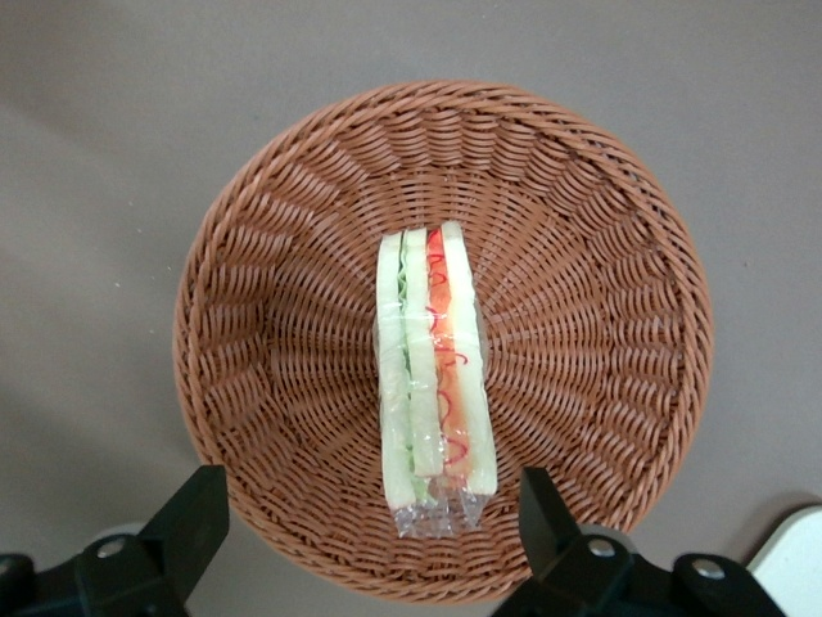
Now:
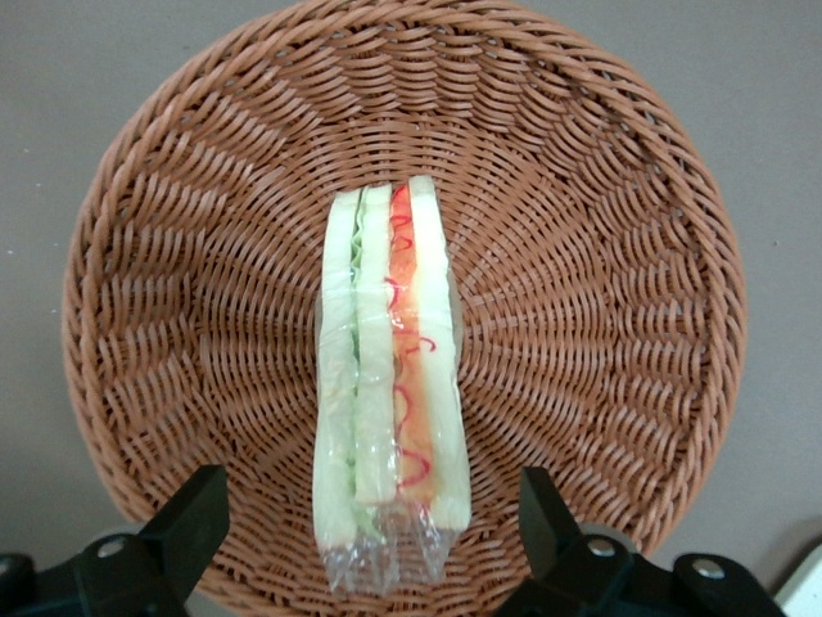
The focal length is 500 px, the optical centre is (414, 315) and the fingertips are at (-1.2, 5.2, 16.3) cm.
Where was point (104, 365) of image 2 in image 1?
[204, 376]
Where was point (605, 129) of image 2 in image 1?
[597, 182]
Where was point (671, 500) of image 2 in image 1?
[655, 477]
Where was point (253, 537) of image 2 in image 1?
[318, 512]
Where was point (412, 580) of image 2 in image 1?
[456, 532]
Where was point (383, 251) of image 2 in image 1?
[423, 285]
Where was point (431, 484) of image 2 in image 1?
[468, 462]
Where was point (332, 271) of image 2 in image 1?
[384, 302]
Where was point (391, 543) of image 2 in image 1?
[441, 503]
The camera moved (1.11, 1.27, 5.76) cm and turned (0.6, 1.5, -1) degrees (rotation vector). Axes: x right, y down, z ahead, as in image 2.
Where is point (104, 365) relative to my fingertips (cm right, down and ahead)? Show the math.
In image 1: (204, 376)
Lens distortion: small
Corrected for the turn = (204, 376) rotated by (-0.6, -1.5, 1) degrees = (187, 378)
Parallax in x = 187 - 104 = 83 px
Pixels from centre = 187 - 414 = -227 px
Depth = (focal length * move right - pixels from centre * move ahead) / parallax = (500 * 1.11 - (-227) * 5.76) / 83 = (555 - (-1307.52)) / 83 = 1862.52 / 83 = 22.4 cm
Right of the camera = (x - centre x) * depth / focal length = (104 - 414) * 22.4 / 500 = -13.9 cm
Down from the camera = (y - centre y) * depth / focal length = (365 - 315) * 22.4 / 500 = 2.2 cm
Offset = (right, down, depth) - fingertips = (-13.9, 2.2, 22.4) - (-1.2, 5.2, 16.3) = (-12.7, -3.0, 6.1) cm
Would closing now pinch that exact spot? no
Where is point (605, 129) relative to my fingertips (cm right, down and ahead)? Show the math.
In image 1: (597, 182)
Lens distortion: small
Corrected for the turn = (597, 182) rotated by (-0.6, -1.5, 1) degrees = (584, 192)
Parallax in y = 192 - 129 = 63 px
Pixels from centre = 192 - 315 = -123 px
Depth = (focal length * move down - pixels from centre * move ahead) / parallax = (500 * 1.27 - (-123) * 5.76) / 63 = (635 - (-708.48)) / 63 = 1343.48 / 63 = 21.3 cm
Right of the camera = (x - centre x) * depth / focal length = (605 - 414) * 21.3 / 500 = 8.1 cm
Down from the camera = (y - centre y) * depth / focal length = (129 - 315) * 21.3 / 500 = -7.9 cm
Offset = (right, down, depth) - fingertips = (8.1, -7.9, 21.3) - (-1.2, 5.2, 16.3) = (9.3, -13.1, 5.0) cm
Would closing now pinch that exact spot? no
